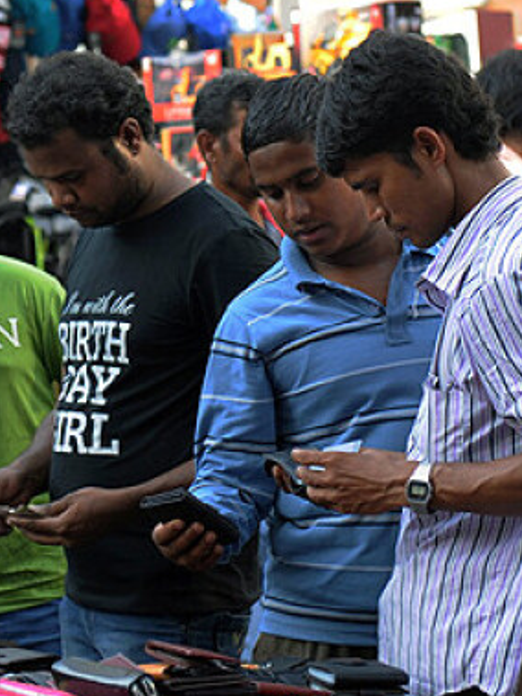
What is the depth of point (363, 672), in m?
2.729
